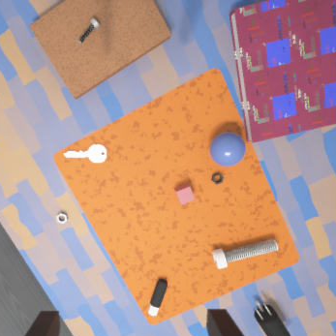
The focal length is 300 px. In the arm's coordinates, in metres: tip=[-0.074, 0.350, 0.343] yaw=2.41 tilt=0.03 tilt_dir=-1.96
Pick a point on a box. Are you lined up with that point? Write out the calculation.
Box: pixel (104, 44)
Going straight down, the gripper lands at: (132, 175)
Offset right in the image ≈ -0.029 m
Offset up in the image ≈ 0.152 m
Image right, in the arm's axes = (cos(yaw), sin(yaw)) = (cos(2.41), sin(2.41)) = (-0.744, 0.668)
Image up, in the arm's axes = (-sin(yaw), cos(yaw)) = (-0.668, -0.744)
Move = offset right × image right + offset up × image up = -0.029 × (-0.744, 0.668) + 0.152 × (-0.668, -0.744) = (-0.080, -0.132) m
Goal = tip + move = (-0.074, 0.350) + (-0.080, -0.132) = (-0.154, 0.218) m
Length of the move = √((-0.080)² + (-0.132)²) = 0.154 m
Lined up (within 0.02 m)? 0.154 ≥ 0.02, so no
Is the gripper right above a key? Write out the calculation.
Key: pixel (91, 153)
Going straight down, the gripper lands at: (132, 175)
Offset right in the image ≈ -0.051 m
Offset up in the image ≈ 0.030 m
Image right, in the arm's axes = (cos(yaw), sin(yaw)) = (cos(2.41), sin(2.41)) = (-0.744, 0.668)
Image up, in the arm's axes = (-sin(yaw), cos(yaw)) = (-0.668, -0.744)
Move = offset right × image right + offset up × image up = -0.051 × (-0.744, 0.668) + 0.030 × (-0.668, -0.744) = (0.018, -0.056) m
Goal = tip + move = (-0.074, 0.350) + (0.018, -0.056) = (-0.056, 0.294) m
Length of the move = √(0.018² + (-0.056)²) = 0.059 m
Lined up (within 0.02 m)? 0.059 ≥ 0.02, so no
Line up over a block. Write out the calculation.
Block: pixel (184, 194)
Going straight down, the gripper lands at: (132, 175)
Offset right in the image ≈ 0.064 m
Offset up in the image ≈ -0.022 m
Image right, in the arm's axes = (cos(yaw), sin(yaw)) = (cos(2.41), sin(2.41)) = (-0.744, 0.668)
Image up, in the arm's axes = (-sin(yaw), cos(yaw)) = (-0.668, -0.744)
Move = offset right × image right + offset up × image up = 0.064 × (-0.744, 0.668) + (-0.022) × (-0.668, -0.744) = (-0.033, 0.059) m
Goal = tip + move = (-0.074, 0.350) + (-0.033, 0.059) = (-0.107, 0.409) m
Length of the move = √((-0.033)² + 0.059²) = 0.068 m
Lined up to begin with (within 0.02 m)? 0.068 ≥ 0.02, so no
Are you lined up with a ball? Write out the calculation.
Ball: pixel (228, 149)
Going straight down, the gripper lands at: (132, 175)
Offset right in the image ≈ 0.108 m
Offset up in the image ≈ 0.035 m
Image right, in the arm's axes = (cos(yaw), sin(yaw)) = (cos(2.41), sin(2.41)) = (-0.744, 0.668)
Image up, in the arm's axes = (-sin(yaw), cos(yaw)) = (-0.668, -0.744)
Move = offset right × image right + offset up × image up = 0.108 × (-0.744, 0.668) + 0.035 × (-0.668, -0.744) = (-0.104, 0.046) m
Goal = tip + move = (-0.074, 0.350) + (-0.104, 0.046) = (-0.178, 0.396) m
Length of the move = √((-0.104)² + 0.046²) = 0.114 m
Lined up (within 0.02 m)? 0.114 ≥ 0.02, so no
